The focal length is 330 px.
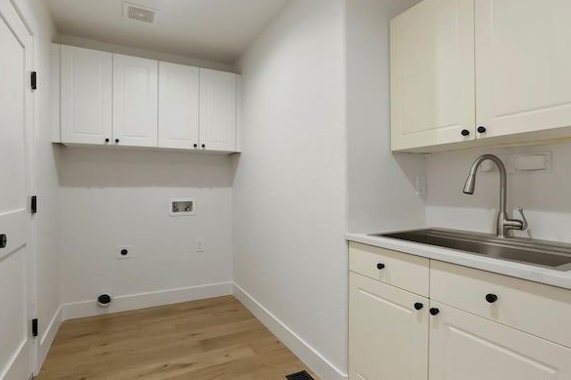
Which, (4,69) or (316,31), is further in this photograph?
(316,31)

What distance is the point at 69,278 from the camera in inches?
116

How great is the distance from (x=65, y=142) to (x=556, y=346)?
125 inches

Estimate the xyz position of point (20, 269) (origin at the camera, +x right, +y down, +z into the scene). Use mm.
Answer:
(-1441, 430, 1818)

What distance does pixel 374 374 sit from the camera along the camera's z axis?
5.34 feet

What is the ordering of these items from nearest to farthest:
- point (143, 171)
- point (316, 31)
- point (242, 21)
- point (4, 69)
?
point (4, 69) < point (316, 31) < point (242, 21) < point (143, 171)

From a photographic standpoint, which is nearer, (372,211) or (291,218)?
(372,211)

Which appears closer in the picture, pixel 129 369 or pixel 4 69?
pixel 4 69

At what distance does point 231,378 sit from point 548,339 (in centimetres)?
166

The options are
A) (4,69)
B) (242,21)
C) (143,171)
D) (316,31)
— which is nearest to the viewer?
(4,69)

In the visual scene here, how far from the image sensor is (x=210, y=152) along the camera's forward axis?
3.40m

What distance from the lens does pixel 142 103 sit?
2.91 m

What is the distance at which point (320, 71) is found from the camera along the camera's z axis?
201 centimetres

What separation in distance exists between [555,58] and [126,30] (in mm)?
2951

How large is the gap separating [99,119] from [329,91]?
1.98m

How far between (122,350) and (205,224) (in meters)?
1.37

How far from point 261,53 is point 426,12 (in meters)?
1.51

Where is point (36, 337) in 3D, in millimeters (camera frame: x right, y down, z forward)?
(-1518, 900, 2043)

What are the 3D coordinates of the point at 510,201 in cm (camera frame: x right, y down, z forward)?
(114, 6, 163)

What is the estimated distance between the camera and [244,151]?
320cm

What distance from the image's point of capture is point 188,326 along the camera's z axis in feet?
8.98

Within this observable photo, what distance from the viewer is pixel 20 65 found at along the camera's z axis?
181 cm

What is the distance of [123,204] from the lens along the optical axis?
3.12 meters
